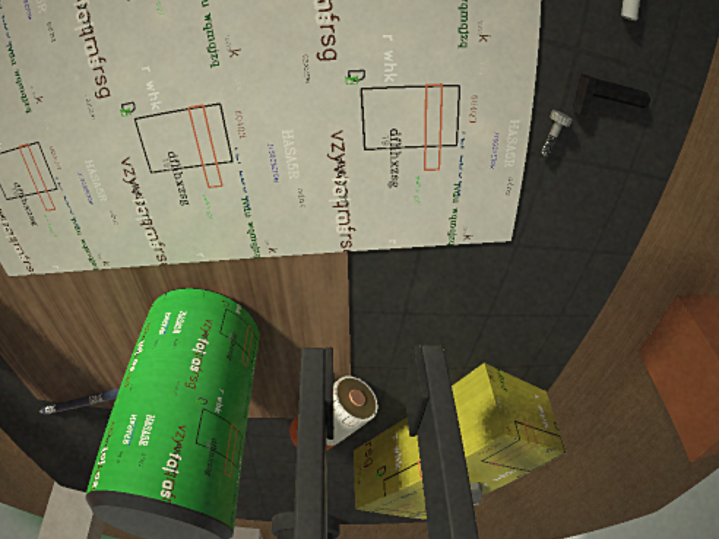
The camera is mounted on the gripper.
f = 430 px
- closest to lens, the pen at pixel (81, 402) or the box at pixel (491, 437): The box.
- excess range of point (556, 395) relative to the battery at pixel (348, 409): 1.294 m.
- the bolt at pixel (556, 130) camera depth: 0.163 m.
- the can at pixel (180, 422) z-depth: 0.153 m.
